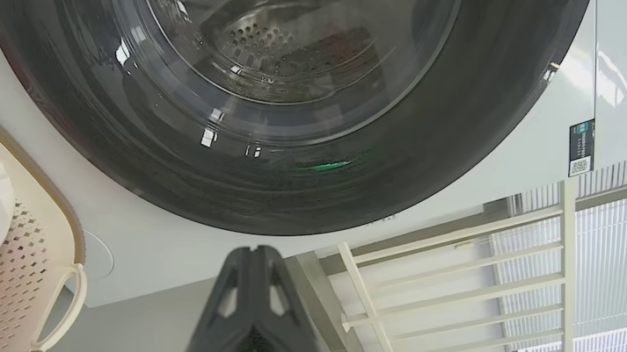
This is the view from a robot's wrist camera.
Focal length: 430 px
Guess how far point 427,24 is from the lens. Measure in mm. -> roughly 403mm
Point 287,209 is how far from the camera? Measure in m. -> roughly 0.464m
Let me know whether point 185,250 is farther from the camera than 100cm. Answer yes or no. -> no
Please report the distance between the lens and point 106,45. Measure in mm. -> roughly 384mm
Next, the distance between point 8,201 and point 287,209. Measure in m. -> roughly 0.324m
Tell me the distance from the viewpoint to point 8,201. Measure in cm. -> roughly 46.2cm
